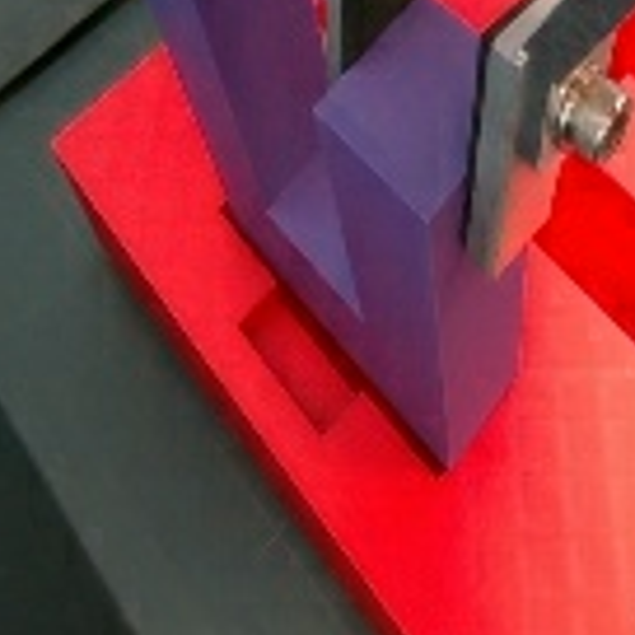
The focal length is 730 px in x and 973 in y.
- range the surface at x=595, y=487 to the surface at x=35, y=203: 253 mm
- the surface at x=39, y=399 depth from viewpoint: 295 mm
- point-to-point distance the surface at x=455, y=357–the surface at x=198, y=492: 135 mm
- the surface at x=217, y=39 camera distance: 173 mm
- d(the surface at x=627, y=217, the surface at x=39, y=399): 227 mm
